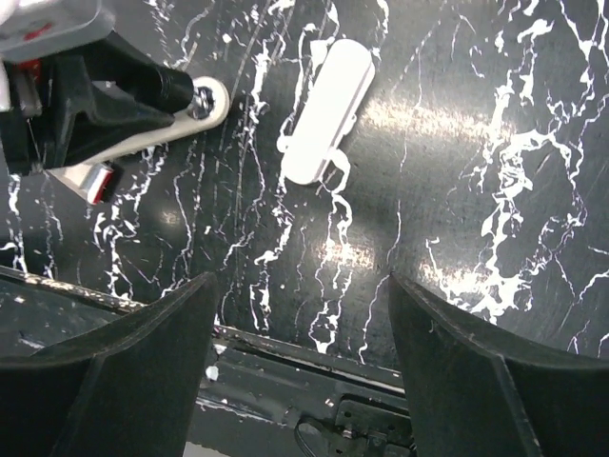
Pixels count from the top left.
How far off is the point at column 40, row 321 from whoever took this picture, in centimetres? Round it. 41 cm
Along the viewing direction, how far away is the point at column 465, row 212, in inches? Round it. 12 in
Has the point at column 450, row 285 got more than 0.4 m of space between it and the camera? nope
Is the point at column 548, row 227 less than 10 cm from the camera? nope
